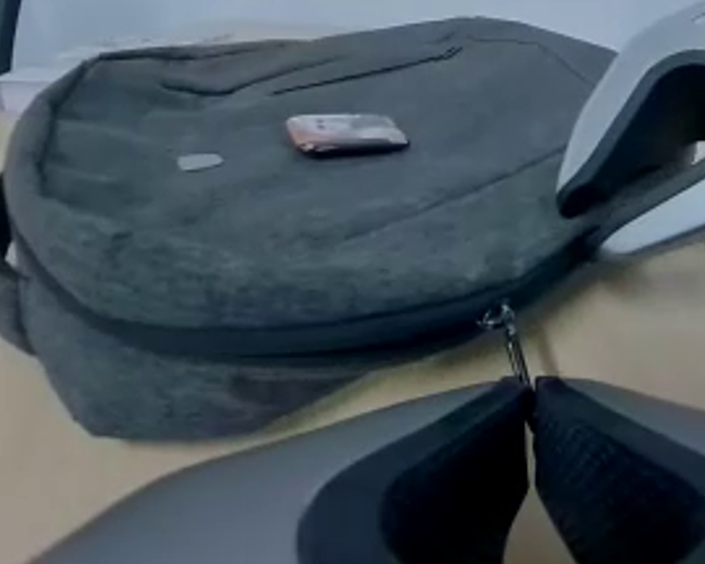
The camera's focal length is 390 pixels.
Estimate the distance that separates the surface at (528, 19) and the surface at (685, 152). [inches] 30.5 inches
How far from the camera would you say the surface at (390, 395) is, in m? 0.147 meters
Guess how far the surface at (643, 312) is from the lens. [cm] 15.7 centimeters
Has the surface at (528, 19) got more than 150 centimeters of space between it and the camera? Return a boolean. false
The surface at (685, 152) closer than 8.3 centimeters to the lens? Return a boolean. false
